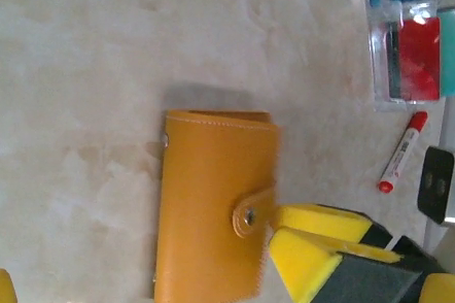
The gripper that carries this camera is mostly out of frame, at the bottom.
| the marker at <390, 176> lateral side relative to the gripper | right |
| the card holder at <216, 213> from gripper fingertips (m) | 0.120 |
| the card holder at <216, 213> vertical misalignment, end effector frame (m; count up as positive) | -0.054 |
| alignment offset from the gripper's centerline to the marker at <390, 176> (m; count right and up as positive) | [0.199, -0.163] |
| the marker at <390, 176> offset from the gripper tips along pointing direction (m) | 0.330 |
